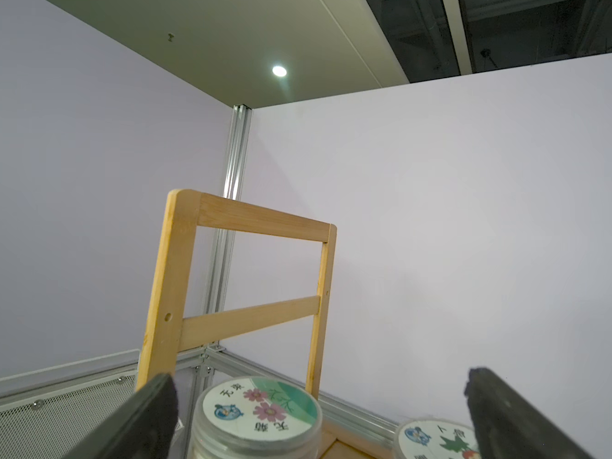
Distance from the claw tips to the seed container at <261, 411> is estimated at 13.0 cm.
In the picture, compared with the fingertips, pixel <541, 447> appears lower.
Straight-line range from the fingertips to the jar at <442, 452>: 15.4 cm.
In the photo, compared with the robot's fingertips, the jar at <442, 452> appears lower.
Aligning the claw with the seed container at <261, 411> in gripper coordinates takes 3.8 cm left and 10.8 cm down.
